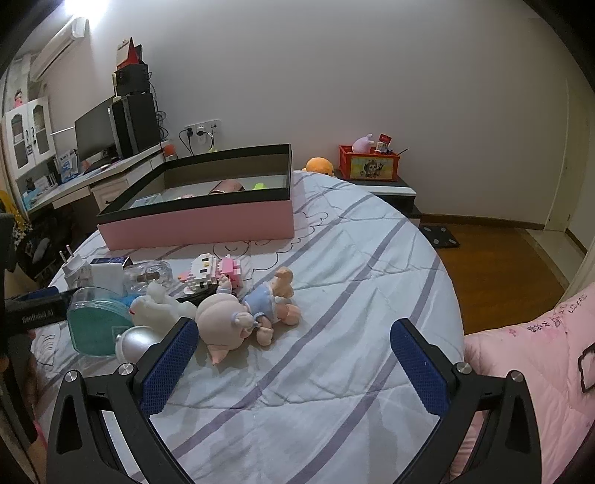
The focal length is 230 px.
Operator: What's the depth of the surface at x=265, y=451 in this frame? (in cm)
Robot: That's 9.0 centimetres.
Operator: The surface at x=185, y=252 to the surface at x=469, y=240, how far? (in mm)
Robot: They're about 1860 millimetres apart.
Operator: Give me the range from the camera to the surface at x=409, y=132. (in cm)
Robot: About 117.6 centimetres.
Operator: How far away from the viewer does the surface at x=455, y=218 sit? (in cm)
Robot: 151.8 centimetres, roughly.
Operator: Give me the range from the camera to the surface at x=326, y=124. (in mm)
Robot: Its depth is about 1191 millimetres.
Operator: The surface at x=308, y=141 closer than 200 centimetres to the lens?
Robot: Yes
